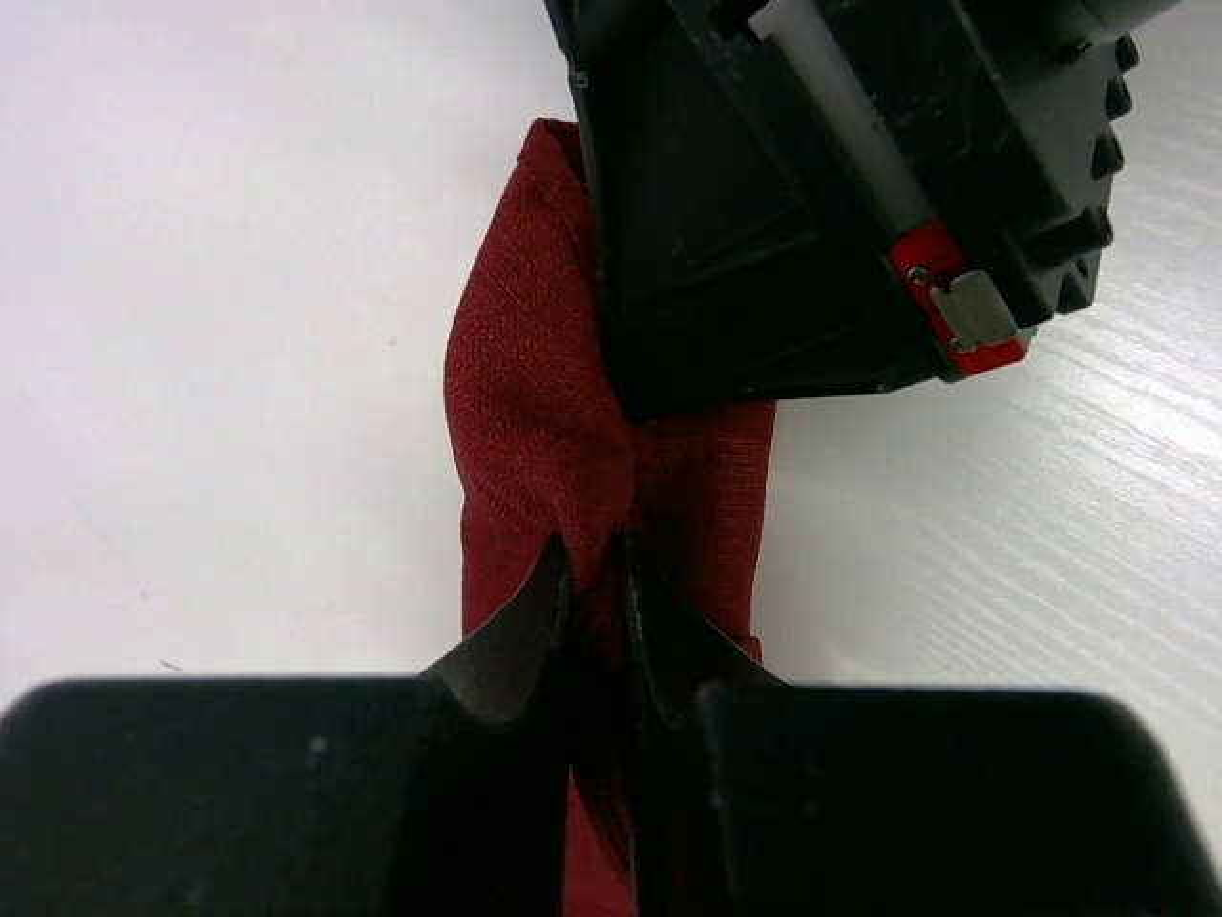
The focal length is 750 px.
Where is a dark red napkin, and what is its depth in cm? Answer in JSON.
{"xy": [548, 457], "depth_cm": 13.6}
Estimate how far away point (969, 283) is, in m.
0.080
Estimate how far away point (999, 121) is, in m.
0.068
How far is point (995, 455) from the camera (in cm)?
15.7
